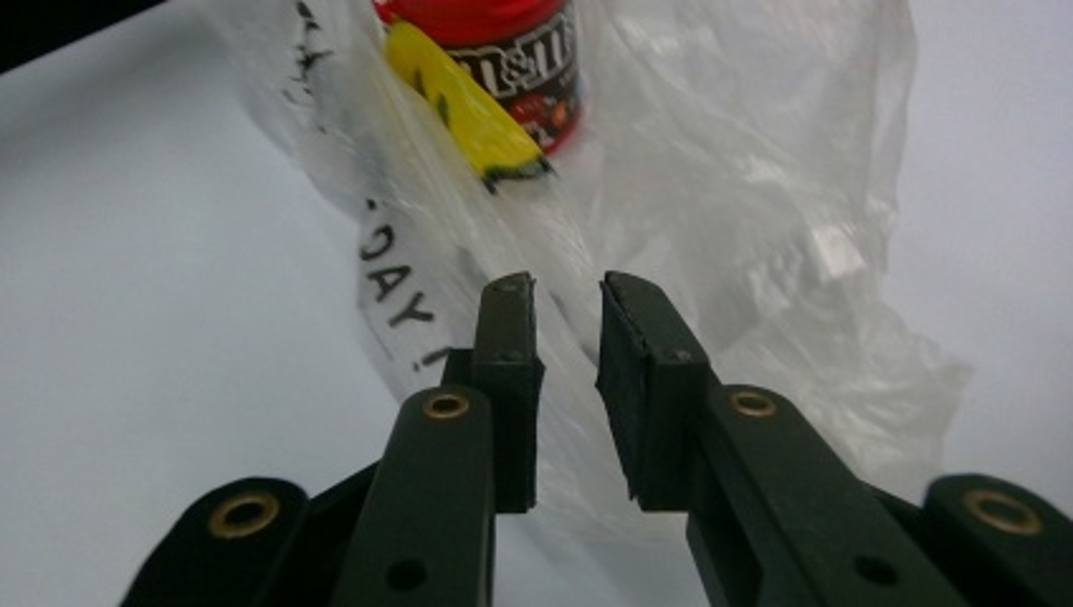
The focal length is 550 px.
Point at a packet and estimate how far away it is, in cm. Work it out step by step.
Location: (461, 107)
Edge pixels: (442, 123), (480, 86)
Span in the image = √((480 − 442)² + (123 − 86)²) = 53 px
Real span ≈ 1.6 cm
Distance from the camera = focal length × real span / span in the image = 550 × 1.6 / 53 = 16.6 cm
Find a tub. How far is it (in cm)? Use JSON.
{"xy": [507, 49], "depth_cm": 18.2}
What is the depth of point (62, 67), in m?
0.322
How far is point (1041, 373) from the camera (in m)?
0.159
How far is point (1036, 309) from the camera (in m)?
0.169
